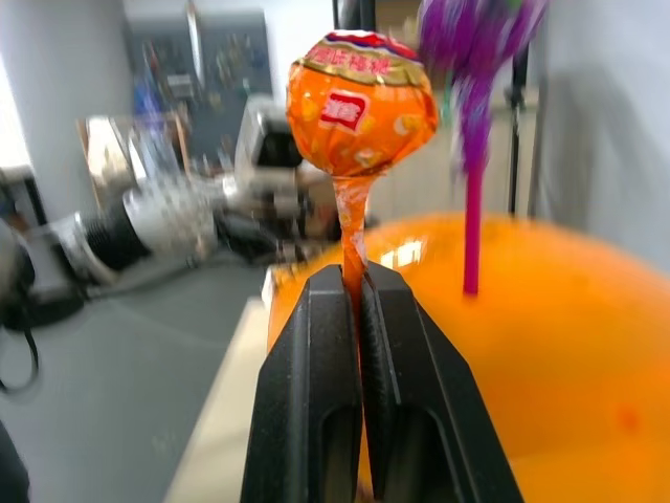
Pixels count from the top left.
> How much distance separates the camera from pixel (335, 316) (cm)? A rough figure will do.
Approximately 7 cm.
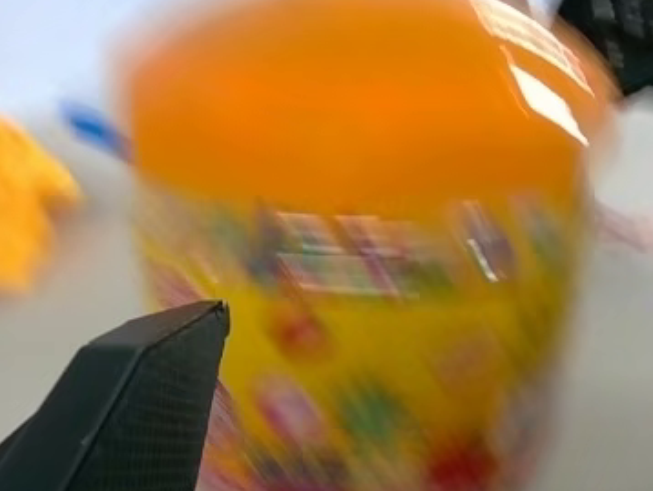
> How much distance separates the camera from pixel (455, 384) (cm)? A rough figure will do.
Approximately 17 cm.
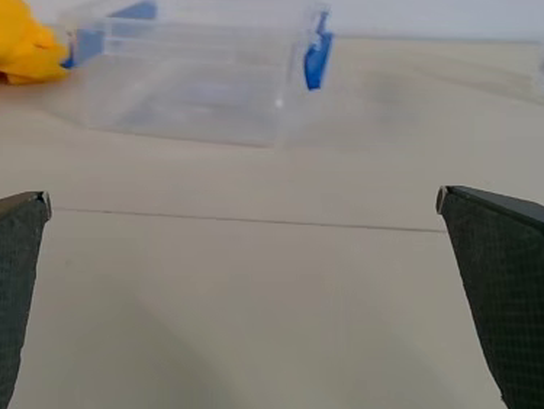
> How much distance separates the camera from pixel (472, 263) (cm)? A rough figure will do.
Approximately 10 cm.
